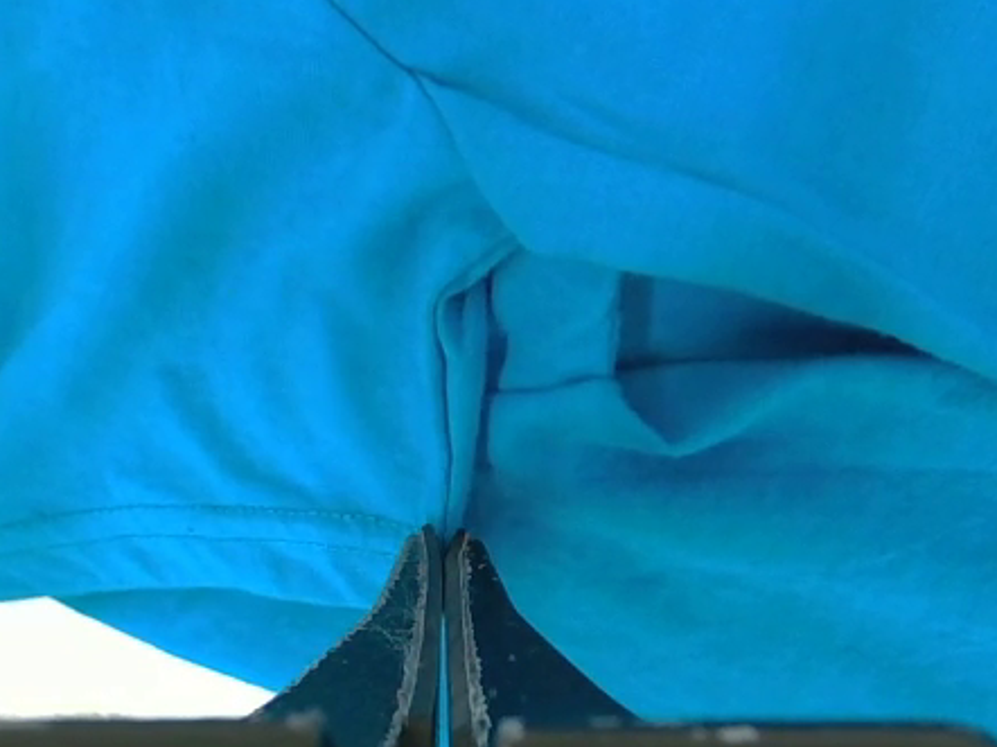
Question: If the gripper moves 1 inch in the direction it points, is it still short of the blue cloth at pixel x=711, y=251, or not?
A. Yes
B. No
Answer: B.

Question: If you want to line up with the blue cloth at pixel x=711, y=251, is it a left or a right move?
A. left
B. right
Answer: B.

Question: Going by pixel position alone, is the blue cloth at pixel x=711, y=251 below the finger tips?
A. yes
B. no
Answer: B.

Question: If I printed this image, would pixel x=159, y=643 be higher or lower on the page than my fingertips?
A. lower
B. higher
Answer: A.

